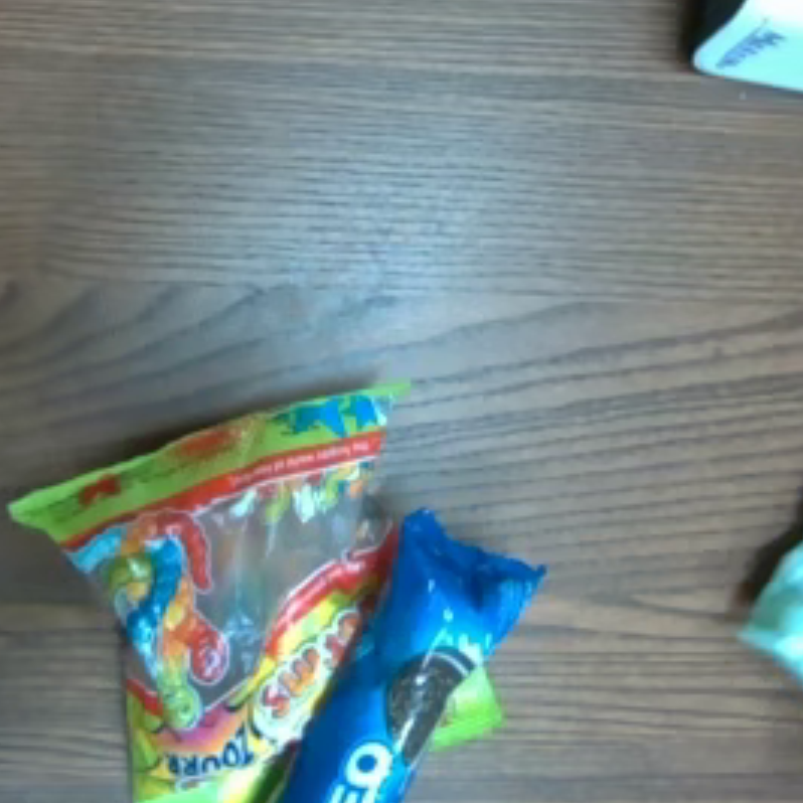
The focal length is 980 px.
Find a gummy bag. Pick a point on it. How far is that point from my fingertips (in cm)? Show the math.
Where the fingertips would meet: pixel (285, 655), depth: about 9.5 cm
Gummy bag: pixel (224, 535), depth: about 32.8 cm
Ahead = object depth - fingertip depth = 32.8 - 9.5 = 23.3 cm
Right of the fingertips: about -2.3 cm
Down from the fingertips: about 4.2 cm
Total distance = sqrt(ahead^2 + right^2 + down^2) = sqrt(23.3^2 + (-2.3)^2 + 4.2^2) = 23.8 cm
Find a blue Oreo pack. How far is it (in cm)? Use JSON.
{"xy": [460, 590], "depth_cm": 34.2}
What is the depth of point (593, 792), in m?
0.397
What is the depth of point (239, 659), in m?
0.336
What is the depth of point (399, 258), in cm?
39.5
